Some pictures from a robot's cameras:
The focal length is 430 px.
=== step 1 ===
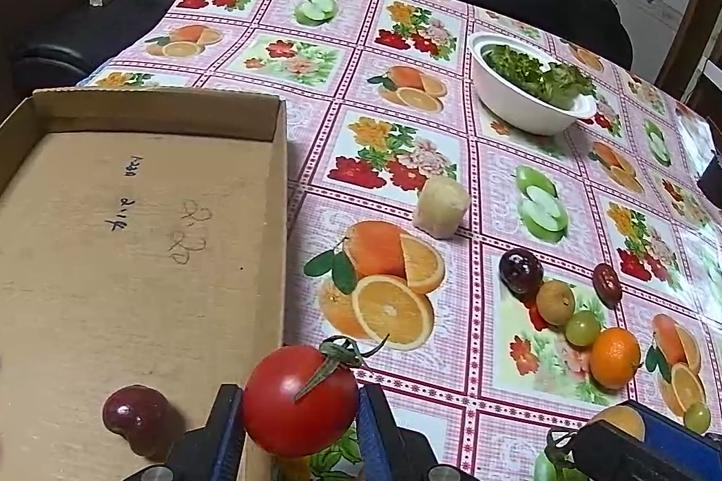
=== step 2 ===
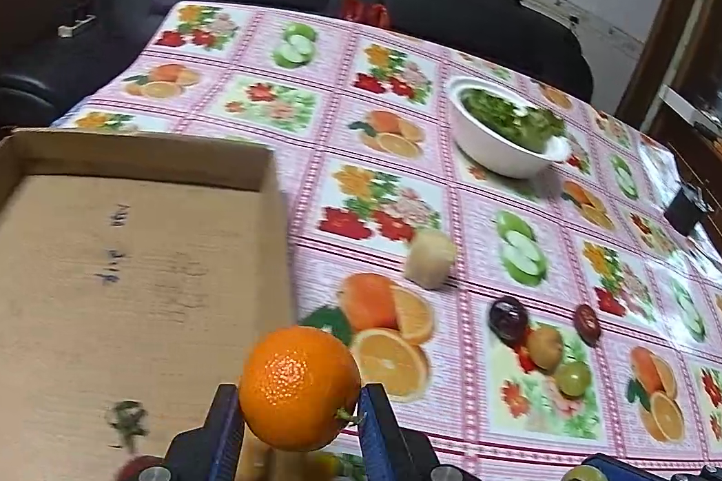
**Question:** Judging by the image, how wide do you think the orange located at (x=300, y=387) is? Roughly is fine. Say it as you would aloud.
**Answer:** Three centimetres

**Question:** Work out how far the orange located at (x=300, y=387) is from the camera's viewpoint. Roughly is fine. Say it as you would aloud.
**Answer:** Eleven centimetres

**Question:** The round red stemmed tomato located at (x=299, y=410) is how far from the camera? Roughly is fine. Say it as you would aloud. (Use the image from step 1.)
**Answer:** Ten centimetres

